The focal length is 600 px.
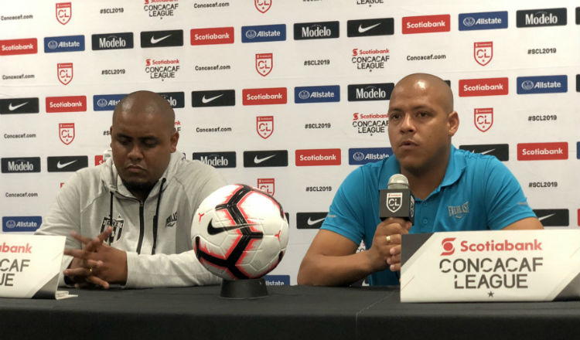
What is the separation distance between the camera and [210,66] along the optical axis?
11.3 ft

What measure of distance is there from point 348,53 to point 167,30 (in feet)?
3.51

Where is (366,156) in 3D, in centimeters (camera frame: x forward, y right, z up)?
(327, 42, 7)

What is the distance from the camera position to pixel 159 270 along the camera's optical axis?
1.72 meters

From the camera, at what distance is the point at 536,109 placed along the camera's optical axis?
3.12 meters

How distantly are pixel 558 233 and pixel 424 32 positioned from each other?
2.17 metres

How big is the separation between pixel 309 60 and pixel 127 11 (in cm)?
114

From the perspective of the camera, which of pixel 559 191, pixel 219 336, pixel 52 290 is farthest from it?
pixel 559 191

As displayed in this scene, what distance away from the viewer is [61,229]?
2092 mm

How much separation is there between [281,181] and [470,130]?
3.46ft

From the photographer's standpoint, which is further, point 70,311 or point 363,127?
point 363,127

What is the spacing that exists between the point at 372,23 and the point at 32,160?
2156mm

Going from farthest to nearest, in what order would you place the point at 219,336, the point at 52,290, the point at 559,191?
the point at 559,191 → the point at 52,290 → the point at 219,336

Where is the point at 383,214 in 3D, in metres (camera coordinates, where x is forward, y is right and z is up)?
(1.45, 0.23, -0.11)

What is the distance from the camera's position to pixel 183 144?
3465mm

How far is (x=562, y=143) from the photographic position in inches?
122

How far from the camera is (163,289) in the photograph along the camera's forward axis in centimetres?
164

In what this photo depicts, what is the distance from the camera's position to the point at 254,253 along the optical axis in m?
1.35

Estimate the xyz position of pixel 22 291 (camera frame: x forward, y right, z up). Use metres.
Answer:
(1.42, -0.63, -0.29)

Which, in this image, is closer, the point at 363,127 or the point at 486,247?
the point at 486,247

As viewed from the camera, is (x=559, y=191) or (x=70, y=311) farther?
(x=559, y=191)

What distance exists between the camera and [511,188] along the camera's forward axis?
187 cm

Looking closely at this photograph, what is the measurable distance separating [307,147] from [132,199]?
138 centimetres
